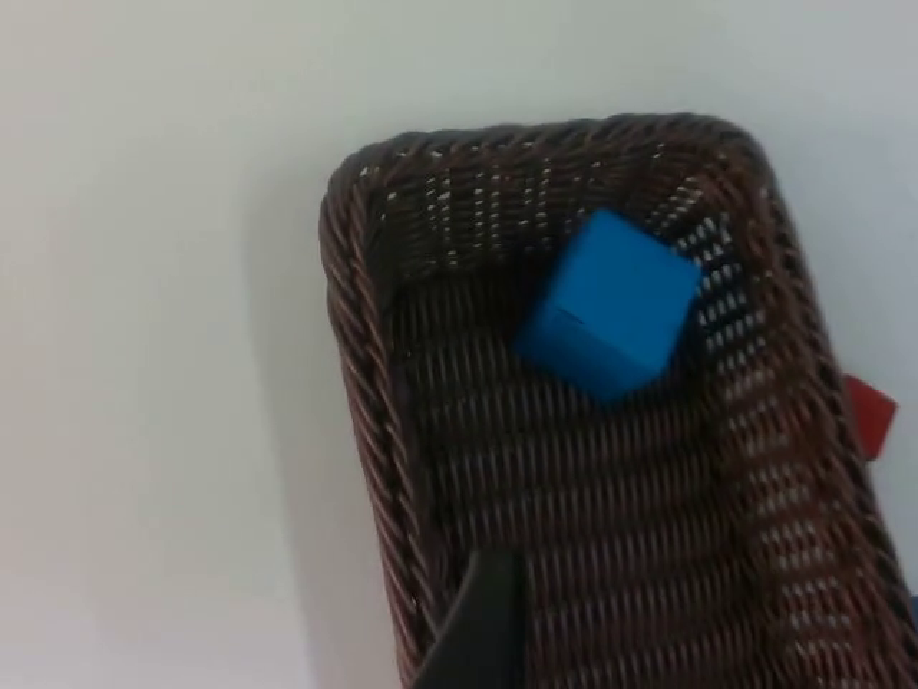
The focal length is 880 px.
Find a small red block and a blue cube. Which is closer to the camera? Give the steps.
Small red block: pixel (871, 414), depth ≈ 39.8 cm
Blue cube: pixel (610, 302), depth ≈ 33.3 cm
Comparison: 33.3 < 39.8
Closer to the camera: blue cube
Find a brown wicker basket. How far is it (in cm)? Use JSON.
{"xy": [362, 346], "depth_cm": 30.4}
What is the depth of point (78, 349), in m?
0.346
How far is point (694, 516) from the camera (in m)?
0.385
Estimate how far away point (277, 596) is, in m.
0.341
